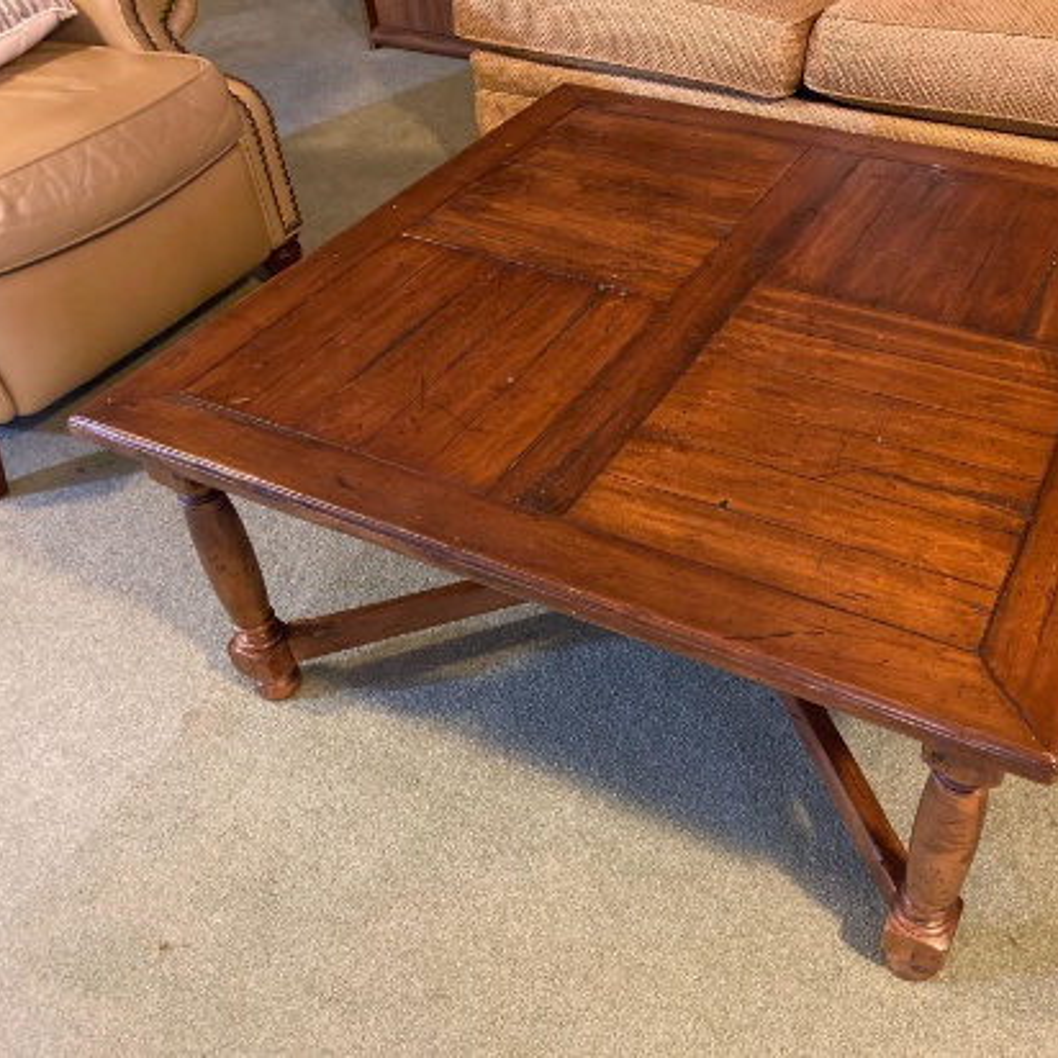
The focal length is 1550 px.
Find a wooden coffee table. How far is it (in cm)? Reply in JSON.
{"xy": [720, 427], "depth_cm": 166.6}
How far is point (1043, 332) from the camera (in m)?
1.799
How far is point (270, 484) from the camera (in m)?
1.615
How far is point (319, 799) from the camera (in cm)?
192.0
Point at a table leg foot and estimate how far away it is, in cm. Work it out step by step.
Pixel: (936, 869)
Endpoints: (907, 979), (964, 766)
Span in the image = √((964 − 907)² + (979 − 766)²) = 220 px
Real span ≈ 23.0 cm
Depth = focal length × real span / span in the image = 1550 × 23.0 / 220 = 162.0 cm
